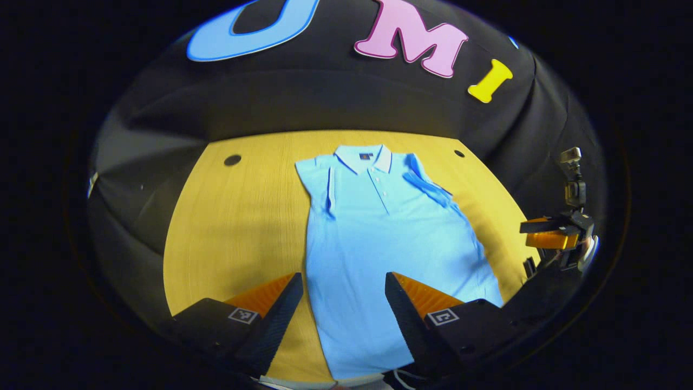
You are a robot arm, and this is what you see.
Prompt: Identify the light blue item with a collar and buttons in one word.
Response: Shirt

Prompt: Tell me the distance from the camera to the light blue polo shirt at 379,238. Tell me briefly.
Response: Estimated at 31.3 centimetres.

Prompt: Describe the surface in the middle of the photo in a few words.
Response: A yellowish wooden tabletop

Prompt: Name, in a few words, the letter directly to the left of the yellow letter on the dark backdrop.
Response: The pink letter M

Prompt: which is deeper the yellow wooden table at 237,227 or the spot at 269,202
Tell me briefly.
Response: It's the spot at 269,202.

